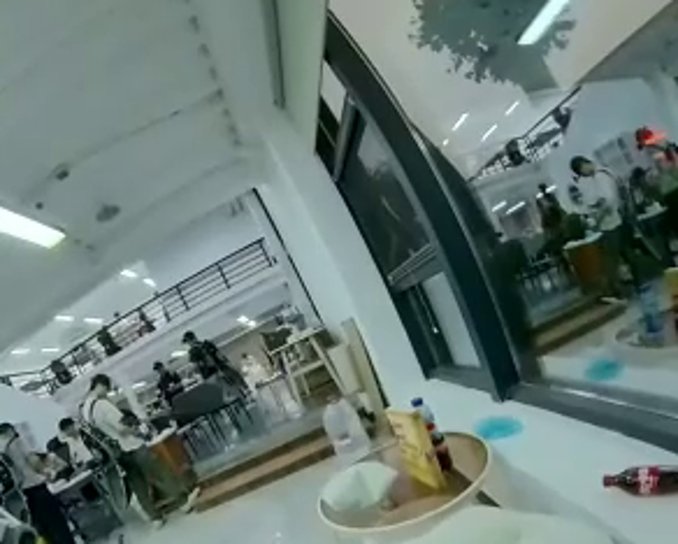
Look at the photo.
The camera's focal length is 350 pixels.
> How far off is the spot at [356, 280] from whoever took this picture?
Roughly 2.44 m from the viewpoint.
> Say which is more distant from the camera: the spot at [231, 175] or the spot at [200, 512].
The spot at [231, 175] sits farther back.
> Distance of the spot at [474, 487] from the lens?
It's about 0.79 m away.
> Is the spot at [440, 519] more distant from the camera than 0.5 m?
Yes.
> Which is farther out, the spot at [75, 268] or the spot at [244, 498]?
I'd go with the spot at [75, 268].
> How far off is the spot at [244, 498] from the spot at [75, 268]?
Roughly 2.91 m in a straight line.
